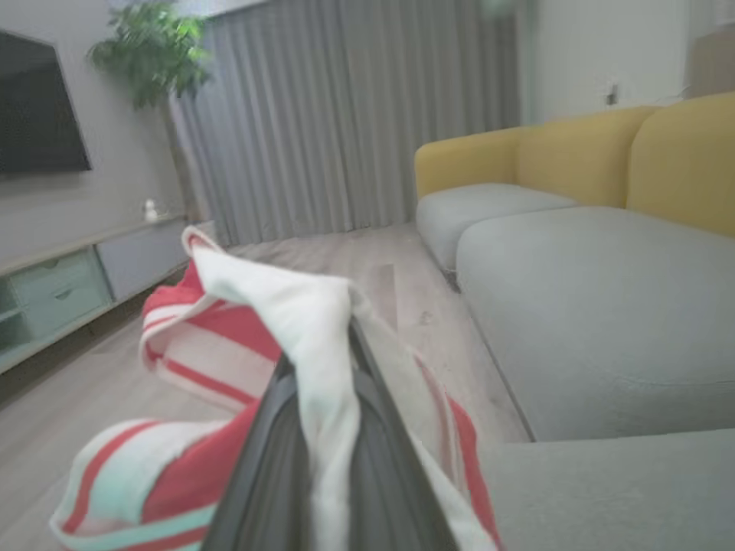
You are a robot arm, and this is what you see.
[request] Which is farther away in this picture, the spot at <1, 428> or the spot at <242, 142>?
A) the spot at <1, 428>
B) the spot at <242, 142>
[reply] B)
[request] In this picture, how far from the camera is the spot at <339, 162>?
A) 0.42 m
B) 1.73 m
C) 3.53 m
D) 0.85 m
[reply] C)
[request] Any idea how far the spot at <132, 240> is from the spot at <242, 142>?
A) 0.35 m
B) 1.06 m
C) 1.84 m
D) 0.61 m
[reply] C)
